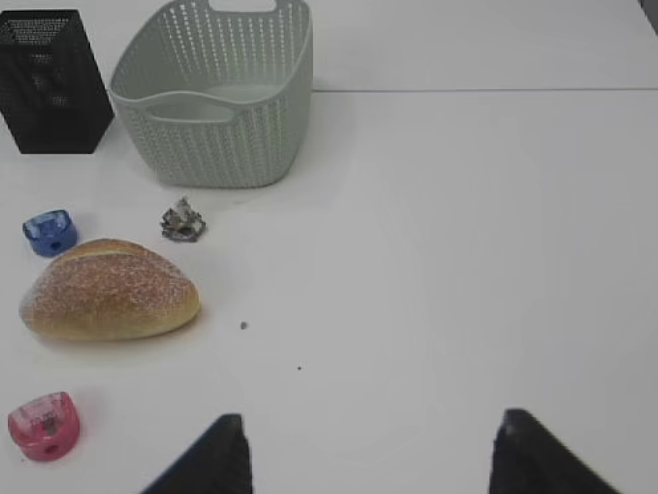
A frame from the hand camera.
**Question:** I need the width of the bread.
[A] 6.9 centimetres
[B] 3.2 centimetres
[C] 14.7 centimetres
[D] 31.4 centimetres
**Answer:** A

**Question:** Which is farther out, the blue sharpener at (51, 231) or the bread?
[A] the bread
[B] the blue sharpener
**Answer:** B

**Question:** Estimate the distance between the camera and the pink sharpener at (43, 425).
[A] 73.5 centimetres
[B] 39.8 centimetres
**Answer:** B

